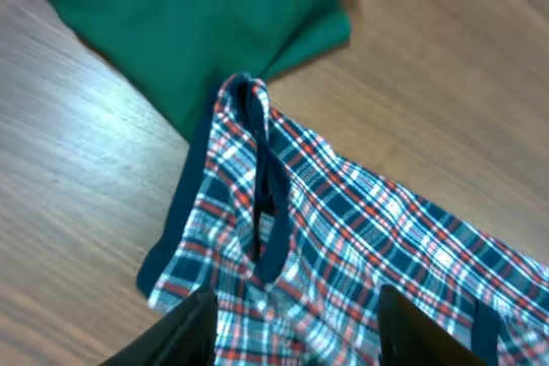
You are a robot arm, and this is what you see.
### I need to point straight at the green garment at <176, 44>. How much left/right, how much up/down? Report lengths in inches.
left 4.0, then up 2.2

### How far the fingers are from the plaid garment at <351, 234>? Report lengths in inches. Digits only.
10.0

### How far in front of the end effector tip, along its axis, is the green garment at <176, 44>? Report lengths in inches. Digits only.
8.8

